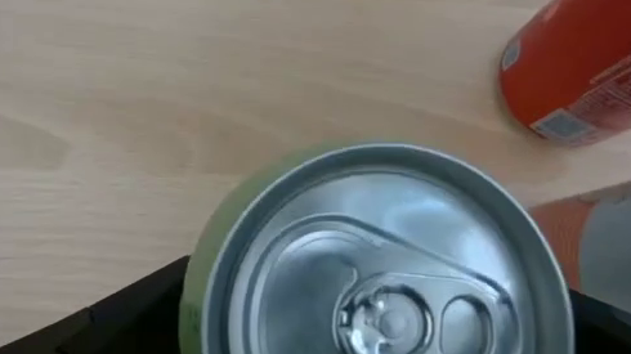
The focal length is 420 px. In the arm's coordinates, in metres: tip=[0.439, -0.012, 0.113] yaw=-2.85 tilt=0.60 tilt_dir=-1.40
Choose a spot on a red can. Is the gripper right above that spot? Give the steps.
Red can: pixel (608, 58)
Going straight down, the gripper lands at: (339, 269)
Offset right in the picture ≈ 0.102 m
Offset up in the picture ≈ 0.076 m
Picture right, in the arm's axes = (cos(yaw), sin(yaw)) = (cos(-2.85), sin(-2.85)) = (-0.958, -0.287)
Picture up, in the arm's axes = (-sin(yaw), cos(yaw)) = (0.287, -0.958)
Move = offset right * picture right + offset up * picture up = 0.102 * (-0.958, -0.287) + 0.076 * (0.287, -0.958) = (-0.076, -0.102) m
Target = tip + move = (0.439, -0.012) + (-0.076, -0.102) = (0.363, -0.114) m
Distance to move = sqrt((-0.076)^2 + (-0.102)^2) = 0.127 m
Lined up (within 0.02 m)? 0.127 >= 0.02, so no
